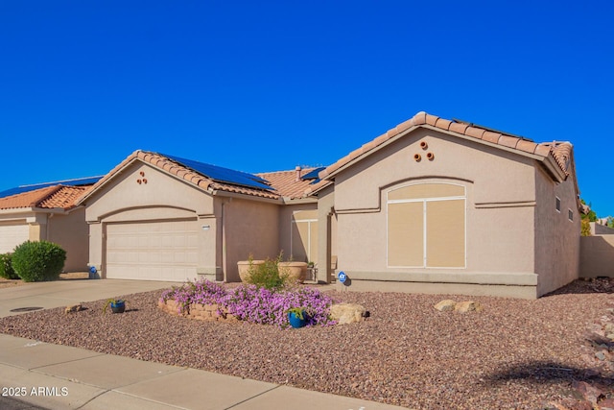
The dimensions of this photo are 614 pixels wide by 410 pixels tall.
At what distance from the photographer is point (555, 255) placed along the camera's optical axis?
49.3 feet

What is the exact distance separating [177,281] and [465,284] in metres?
9.78

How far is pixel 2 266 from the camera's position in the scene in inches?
818

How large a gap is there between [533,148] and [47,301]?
12585 mm

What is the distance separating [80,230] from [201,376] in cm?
1909

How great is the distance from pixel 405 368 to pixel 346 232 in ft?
25.8

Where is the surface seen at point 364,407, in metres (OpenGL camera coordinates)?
(0.60, -2.11, -5.59)

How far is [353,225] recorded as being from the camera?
14391 mm

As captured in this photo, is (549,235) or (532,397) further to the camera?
(549,235)

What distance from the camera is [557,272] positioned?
15.3m

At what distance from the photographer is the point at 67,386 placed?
21.7 ft

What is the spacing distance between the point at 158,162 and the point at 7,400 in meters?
12.7

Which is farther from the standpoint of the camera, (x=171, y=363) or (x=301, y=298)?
(x=301, y=298)

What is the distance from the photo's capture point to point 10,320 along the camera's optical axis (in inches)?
448

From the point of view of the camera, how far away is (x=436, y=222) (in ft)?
43.2

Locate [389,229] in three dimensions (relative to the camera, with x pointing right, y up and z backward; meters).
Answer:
(2.14, -0.62, -13.82)

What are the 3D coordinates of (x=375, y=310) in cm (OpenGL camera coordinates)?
(136, -209, -1059)

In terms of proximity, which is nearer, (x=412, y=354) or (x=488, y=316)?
(x=412, y=354)

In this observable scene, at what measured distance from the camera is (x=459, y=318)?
9523 millimetres

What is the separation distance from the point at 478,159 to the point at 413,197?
184 centimetres

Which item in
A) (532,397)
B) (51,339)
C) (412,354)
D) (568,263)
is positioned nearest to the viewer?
(532,397)

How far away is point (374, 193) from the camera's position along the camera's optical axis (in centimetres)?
1405

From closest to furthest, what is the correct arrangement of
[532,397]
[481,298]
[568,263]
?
[532,397]
[481,298]
[568,263]
